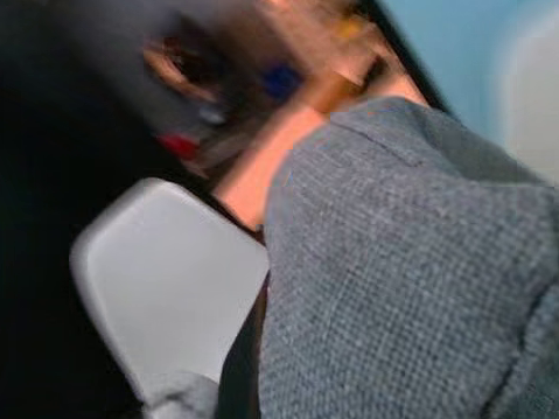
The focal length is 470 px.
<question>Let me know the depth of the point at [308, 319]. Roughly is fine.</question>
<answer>6 cm, roughly.</answer>
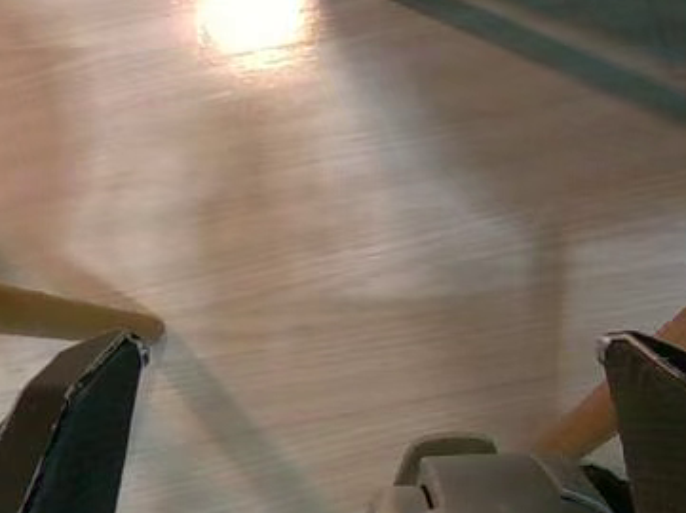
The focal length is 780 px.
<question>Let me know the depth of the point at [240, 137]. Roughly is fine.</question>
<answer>60 cm, roughly.</answer>
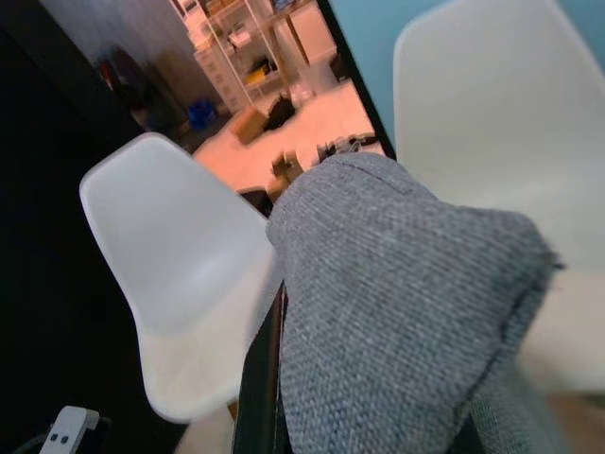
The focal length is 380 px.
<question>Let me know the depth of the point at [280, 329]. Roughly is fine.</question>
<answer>7 cm, roughly.</answer>
